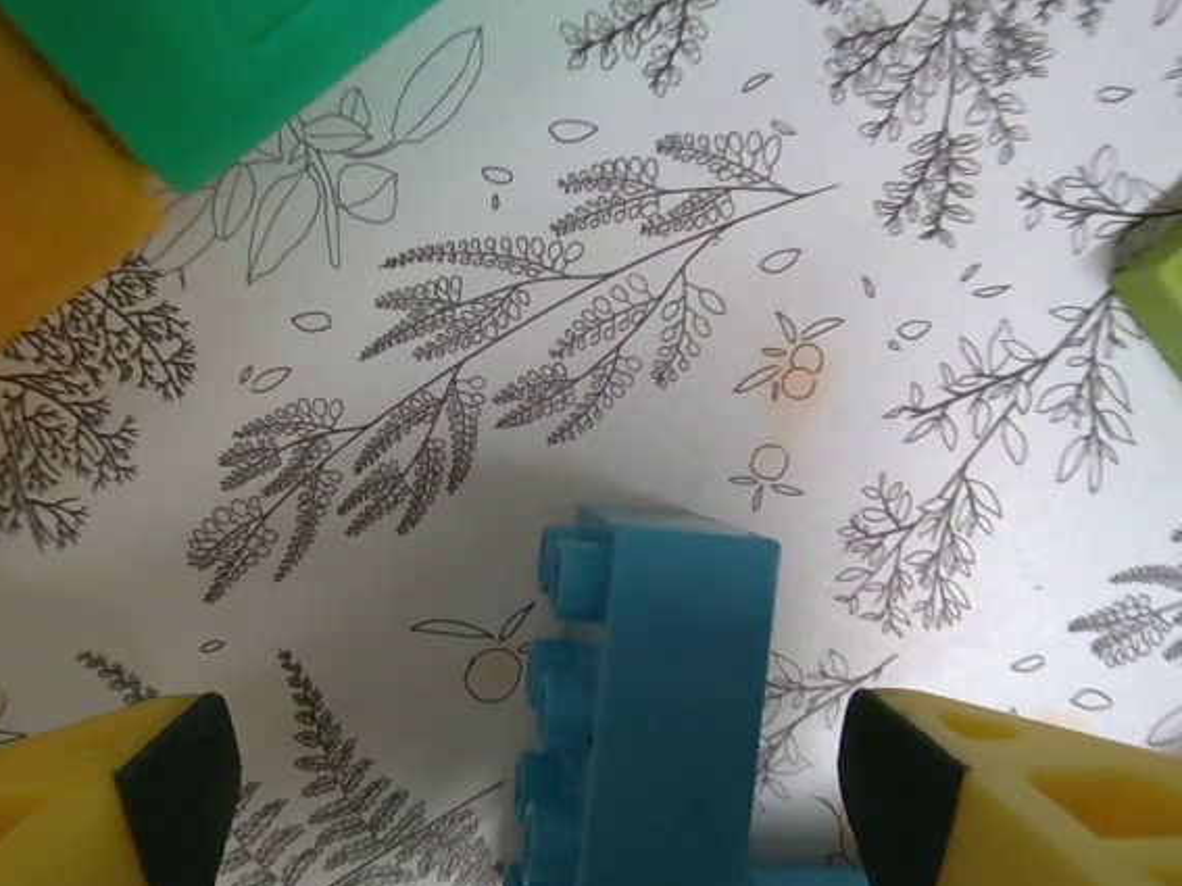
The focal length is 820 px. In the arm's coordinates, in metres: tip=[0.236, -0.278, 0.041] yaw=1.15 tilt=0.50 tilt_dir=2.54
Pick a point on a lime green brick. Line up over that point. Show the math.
Lime green brick: at (1147, 284)
Spot straight below the gripper: (537, 729)
Error right in the image: about 0.097 m
Error up in the image: about 0.055 m
Image right, in the arm's axes = (cos(yaw), sin(yaw)) = (cos(1.15), sin(1.15)) = (0.408, 0.913)
Image up, in the arm's axes = (-sin(yaw), cos(yaw)) = (-0.913, 0.408)
Move = error right * image right + error up * image up = 0.097 * (0.408, 0.913) + 0.055 * (-0.913, 0.408) = (-0.011, 0.111) m
Target = tip + move = (0.236, -0.278) + (-0.011, 0.111) = (0.225, -0.167) m
Distance to move = sqrt((-0.011)^2 + 0.111^2) = 0.112 m
Lined up to begin with (within 0.02 m)? 0.112 >= 0.02, so no
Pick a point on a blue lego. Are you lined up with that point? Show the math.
Blue lego: at (632, 797)
Spot straight below the gripper: (537, 729)
Error right in the image: about 0.010 m
Error up in the image: about -0.007 m
Image right, in the arm's axes = (cos(yaw), sin(yaw)) = (cos(1.15), sin(1.15)) = (0.408, 0.913)
Image up, in the arm's axes = (-sin(yaw), cos(yaw)) = (-0.913, 0.408)
Move = error right * image right + error up * image up = 0.010 * (0.408, 0.913) + (-0.007) * (-0.913, 0.408) = (0.010, 0.006) m
Target = tip + move = (0.236, -0.278) + (0.010, 0.006) = (0.246, -0.272) m
Distance to move = sqrt(0.010^2 + 0.006^2) = 0.012 m
Lined up (within 0.02 m)? 0.012 < 0.02, so yes
